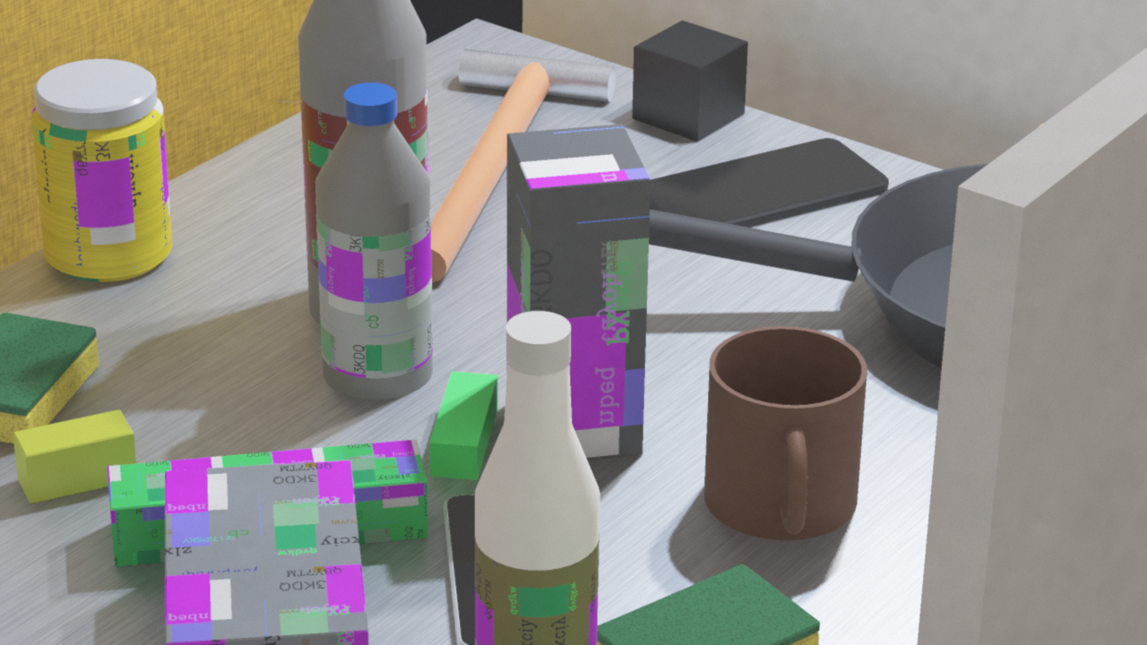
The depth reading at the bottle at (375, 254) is one hundred sixty-five centimetres.
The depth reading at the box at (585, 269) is one hundred fifty-eight centimetres.
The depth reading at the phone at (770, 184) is one hundred ninety-two centimetres.
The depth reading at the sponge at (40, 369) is one hundred sixty-seven centimetres.
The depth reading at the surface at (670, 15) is two hundred fifteen centimetres.
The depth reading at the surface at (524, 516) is one hundred thirty-four centimetres.
